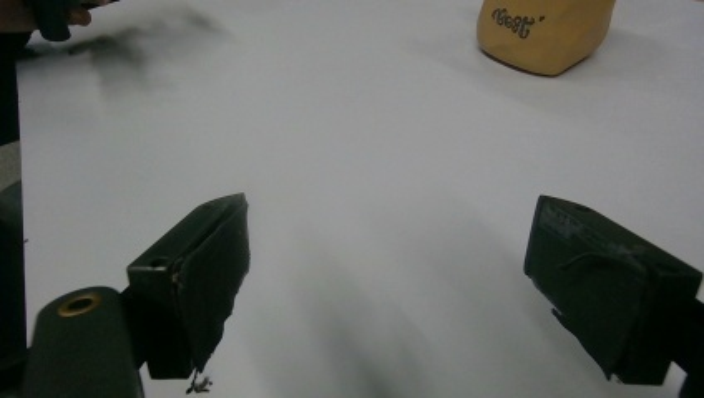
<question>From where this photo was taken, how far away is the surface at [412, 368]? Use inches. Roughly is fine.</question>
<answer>5 in</answer>
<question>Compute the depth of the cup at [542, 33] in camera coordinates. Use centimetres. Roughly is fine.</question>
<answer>23 cm</answer>
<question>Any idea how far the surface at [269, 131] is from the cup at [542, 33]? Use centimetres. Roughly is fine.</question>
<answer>19 cm</answer>
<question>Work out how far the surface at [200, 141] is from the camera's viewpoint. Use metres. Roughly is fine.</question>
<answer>0.25 m</answer>
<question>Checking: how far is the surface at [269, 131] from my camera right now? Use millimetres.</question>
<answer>243 mm</answer>
